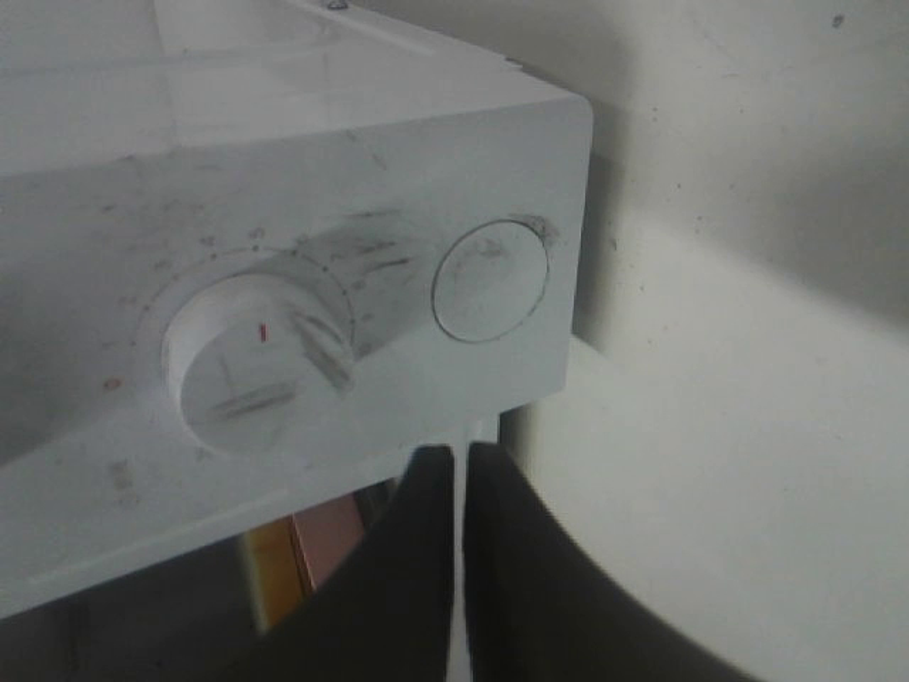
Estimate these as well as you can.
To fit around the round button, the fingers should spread 34 millimetres.
